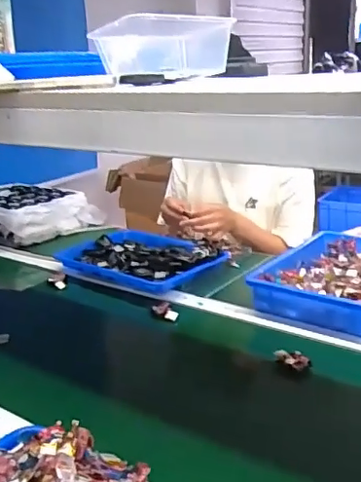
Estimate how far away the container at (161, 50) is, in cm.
67.7
